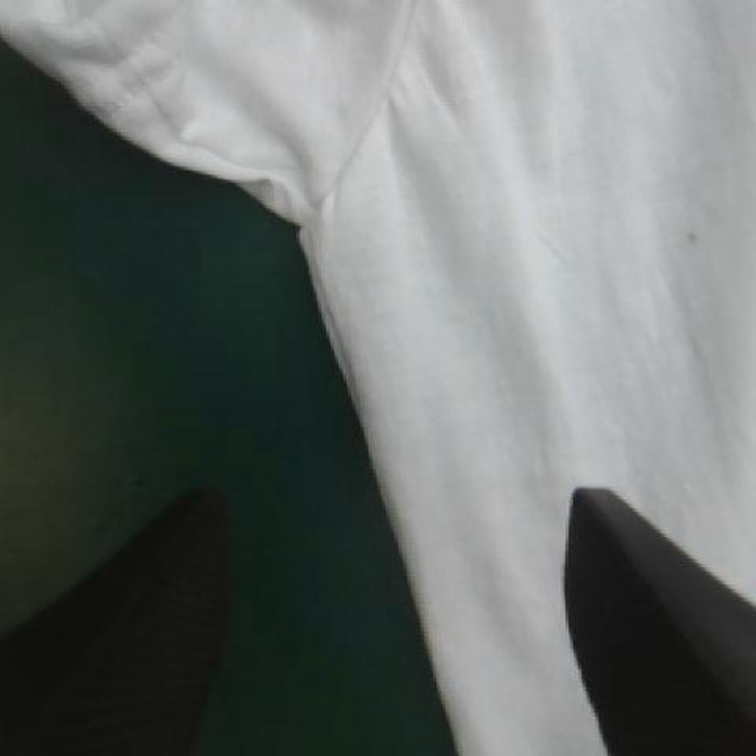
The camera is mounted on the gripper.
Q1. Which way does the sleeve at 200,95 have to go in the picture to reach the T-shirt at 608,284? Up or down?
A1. down

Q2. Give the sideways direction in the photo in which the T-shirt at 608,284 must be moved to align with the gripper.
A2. left

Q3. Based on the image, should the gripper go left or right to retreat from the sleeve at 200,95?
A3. right

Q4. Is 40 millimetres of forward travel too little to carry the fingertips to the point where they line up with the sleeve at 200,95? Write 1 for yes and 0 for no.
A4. 1

